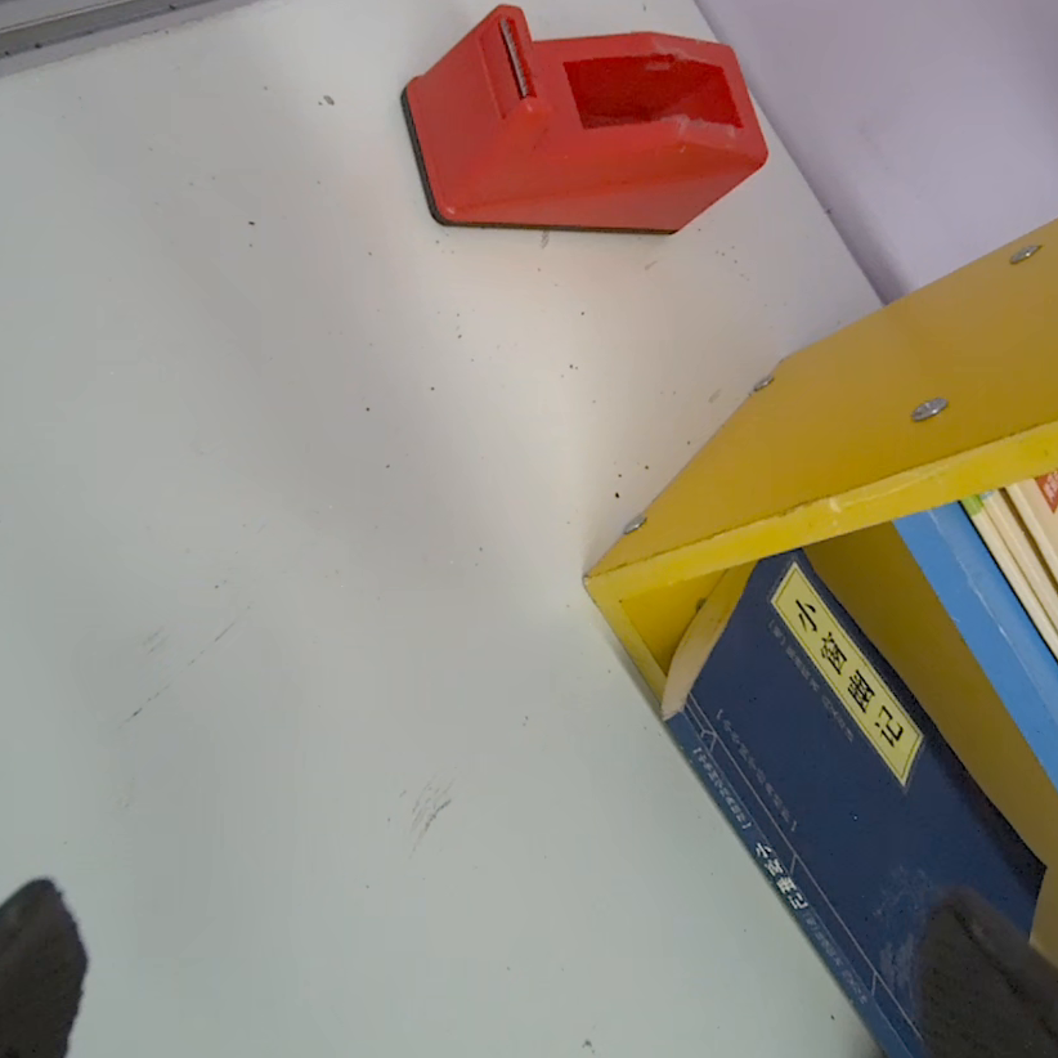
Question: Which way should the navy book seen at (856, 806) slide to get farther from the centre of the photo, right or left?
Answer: right

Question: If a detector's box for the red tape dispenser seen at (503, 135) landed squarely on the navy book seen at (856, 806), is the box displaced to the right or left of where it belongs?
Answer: right

